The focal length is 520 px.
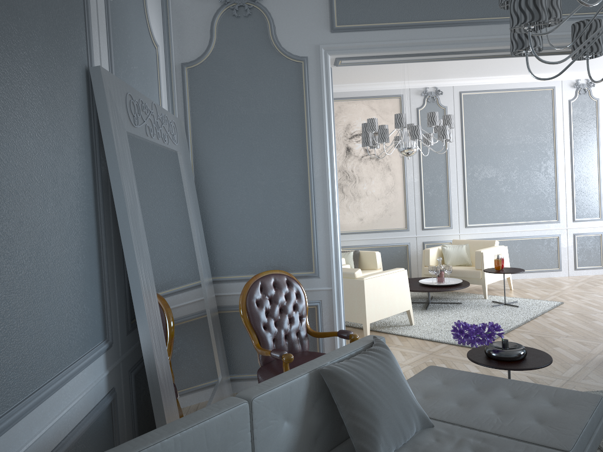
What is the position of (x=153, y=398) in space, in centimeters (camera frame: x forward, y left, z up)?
(194, 55, -67)

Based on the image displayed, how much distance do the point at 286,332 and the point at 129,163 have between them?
5.02 ft

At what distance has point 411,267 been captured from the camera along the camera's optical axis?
23.3 feet

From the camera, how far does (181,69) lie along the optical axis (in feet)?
11.1

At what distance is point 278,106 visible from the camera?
3401mm

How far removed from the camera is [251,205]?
3.42m

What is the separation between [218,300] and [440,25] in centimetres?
230

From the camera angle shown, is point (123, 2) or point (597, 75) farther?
point (597, 75)

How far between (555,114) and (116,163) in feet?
21.9

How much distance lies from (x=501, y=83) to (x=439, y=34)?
13.5ft

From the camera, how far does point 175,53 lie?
338cm

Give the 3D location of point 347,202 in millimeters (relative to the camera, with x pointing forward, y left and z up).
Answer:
(7072, -618, 200)

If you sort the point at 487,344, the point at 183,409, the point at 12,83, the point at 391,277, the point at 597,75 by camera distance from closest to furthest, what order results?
the point at 12,83, the point at 183,409, the point at 487,344, the point at 391,277, the point at 597,75

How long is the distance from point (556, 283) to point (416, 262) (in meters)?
1.75

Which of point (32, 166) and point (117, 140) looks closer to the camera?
point (32, 166)

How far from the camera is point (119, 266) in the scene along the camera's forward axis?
2144 millimetres

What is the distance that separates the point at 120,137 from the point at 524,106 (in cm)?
637

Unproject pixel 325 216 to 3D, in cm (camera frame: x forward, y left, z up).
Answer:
(343, -16, 0)

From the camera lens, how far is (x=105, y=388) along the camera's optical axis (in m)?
1.92

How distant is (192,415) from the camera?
4.82 feet

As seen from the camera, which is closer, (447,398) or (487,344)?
(447,398)

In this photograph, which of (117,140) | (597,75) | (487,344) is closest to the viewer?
(117,140)

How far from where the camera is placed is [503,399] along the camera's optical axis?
2220 mm
